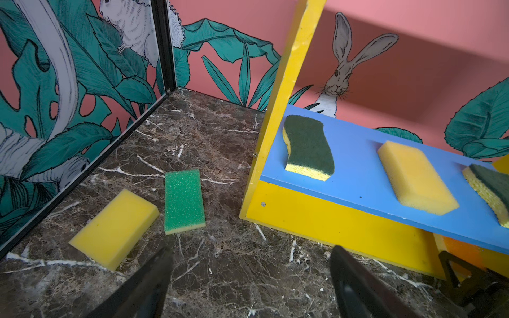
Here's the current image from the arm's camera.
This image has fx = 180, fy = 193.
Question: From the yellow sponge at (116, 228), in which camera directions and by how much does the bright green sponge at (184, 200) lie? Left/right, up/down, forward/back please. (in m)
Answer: 0.084 m to the right, then 0.026 m up, then 0.061 m forward

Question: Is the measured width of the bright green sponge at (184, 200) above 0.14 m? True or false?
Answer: false

